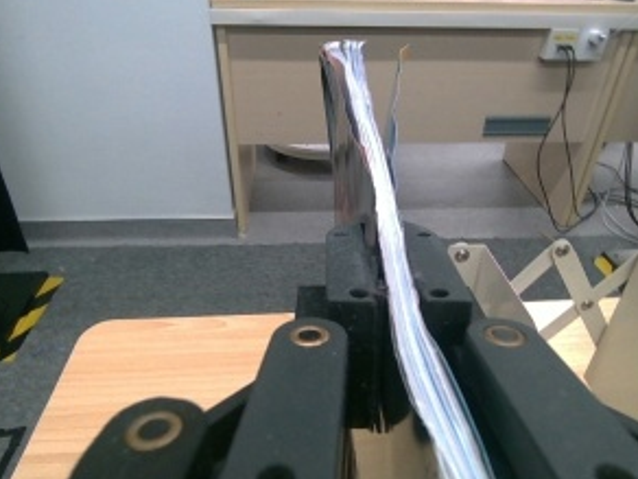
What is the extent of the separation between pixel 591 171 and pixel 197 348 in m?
1.607

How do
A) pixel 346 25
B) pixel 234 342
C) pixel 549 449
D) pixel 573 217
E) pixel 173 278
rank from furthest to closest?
1. pixel 573 217
2. pixel 173 278
3. pixel 346 25
4. pixel 234 342
5. pixel 549 449

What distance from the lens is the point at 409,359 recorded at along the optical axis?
7.2cm

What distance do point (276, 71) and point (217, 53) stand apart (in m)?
0.169

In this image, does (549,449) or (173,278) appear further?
(173,278)

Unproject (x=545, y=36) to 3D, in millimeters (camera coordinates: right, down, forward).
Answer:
(644, -580, 1320)

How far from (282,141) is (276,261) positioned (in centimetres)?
39.0

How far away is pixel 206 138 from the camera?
145.8cm

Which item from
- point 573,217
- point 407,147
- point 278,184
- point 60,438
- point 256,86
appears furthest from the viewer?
point 407,147

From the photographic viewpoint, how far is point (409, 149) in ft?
7.313

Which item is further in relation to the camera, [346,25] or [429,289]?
[346,25]

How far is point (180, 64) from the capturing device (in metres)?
1.322

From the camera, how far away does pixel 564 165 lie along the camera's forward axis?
5.287 ft

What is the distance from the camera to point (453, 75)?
1.378m

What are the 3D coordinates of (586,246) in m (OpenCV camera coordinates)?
(0.930, 0.022, 1.619)

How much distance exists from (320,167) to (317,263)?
0.691 metres

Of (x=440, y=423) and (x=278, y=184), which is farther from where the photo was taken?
(x=278, y=184)

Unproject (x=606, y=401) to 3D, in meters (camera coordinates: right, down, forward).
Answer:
(0.216, 0.122, 0.351)

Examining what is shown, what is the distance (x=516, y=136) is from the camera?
1.508 meters

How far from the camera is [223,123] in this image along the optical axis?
1.432 m

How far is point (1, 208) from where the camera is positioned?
1285 millimetres

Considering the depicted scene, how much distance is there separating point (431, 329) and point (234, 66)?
1384mm

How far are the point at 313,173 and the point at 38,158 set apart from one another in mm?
1038
